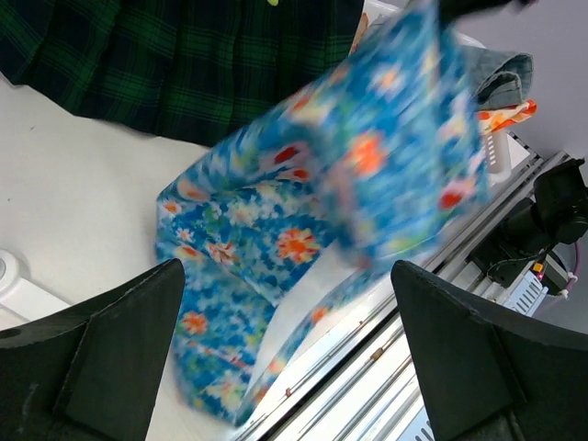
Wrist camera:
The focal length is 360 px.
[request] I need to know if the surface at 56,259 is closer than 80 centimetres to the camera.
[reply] yes
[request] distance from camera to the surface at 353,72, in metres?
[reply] 0.212 metres.
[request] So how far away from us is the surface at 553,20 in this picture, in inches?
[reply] Roughly 25.3 inches.
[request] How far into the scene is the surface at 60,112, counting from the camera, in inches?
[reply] About 18.8 inches.
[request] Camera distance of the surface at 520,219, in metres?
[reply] It's 0.531 metres away.
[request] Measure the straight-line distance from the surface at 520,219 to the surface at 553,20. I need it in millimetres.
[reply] Around 399 millimetres, point to point.
